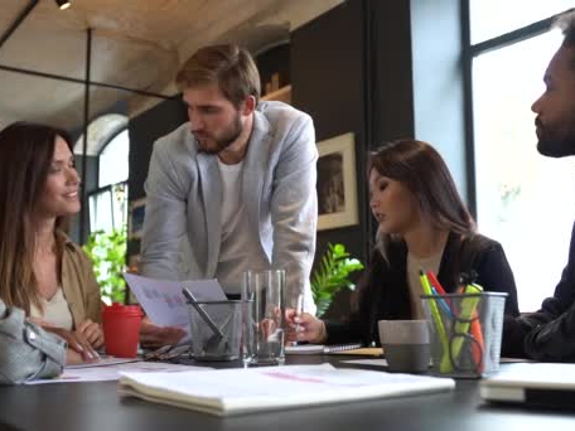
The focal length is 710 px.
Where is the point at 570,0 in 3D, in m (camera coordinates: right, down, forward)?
(1.43, -1.09, 3.57)

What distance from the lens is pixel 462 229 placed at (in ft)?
6.61

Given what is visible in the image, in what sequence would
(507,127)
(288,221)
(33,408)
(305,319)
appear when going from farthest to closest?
(507,127) > (288,221) > (305,319) > (33,408)

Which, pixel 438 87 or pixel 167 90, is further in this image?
pixel 167 90

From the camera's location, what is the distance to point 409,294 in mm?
2030

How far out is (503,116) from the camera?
12.8 feet

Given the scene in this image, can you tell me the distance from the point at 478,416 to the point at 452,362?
0.33 meters

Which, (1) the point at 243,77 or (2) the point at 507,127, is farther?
(2) the point at 507,127

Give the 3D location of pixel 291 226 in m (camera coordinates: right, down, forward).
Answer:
(0.01, 0.03, 2.02)

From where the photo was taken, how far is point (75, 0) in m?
5.44

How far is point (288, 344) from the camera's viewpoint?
1676 millimetres

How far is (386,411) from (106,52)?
6.08m

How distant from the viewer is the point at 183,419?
0.59 meters

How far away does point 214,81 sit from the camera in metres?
2.10

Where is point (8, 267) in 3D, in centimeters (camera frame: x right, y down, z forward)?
(-70, 13, 180)

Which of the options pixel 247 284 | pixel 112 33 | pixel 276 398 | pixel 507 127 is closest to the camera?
pixel 276 398

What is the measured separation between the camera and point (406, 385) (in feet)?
2.34

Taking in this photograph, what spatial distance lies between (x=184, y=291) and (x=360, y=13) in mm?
3256

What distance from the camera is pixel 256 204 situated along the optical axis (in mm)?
2123

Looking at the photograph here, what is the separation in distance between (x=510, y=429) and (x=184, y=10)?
544 centimetres

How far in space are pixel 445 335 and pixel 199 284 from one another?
0.58 meters

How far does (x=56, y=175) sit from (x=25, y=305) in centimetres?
41

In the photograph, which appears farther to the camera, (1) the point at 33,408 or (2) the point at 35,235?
(2) the point at 35,235
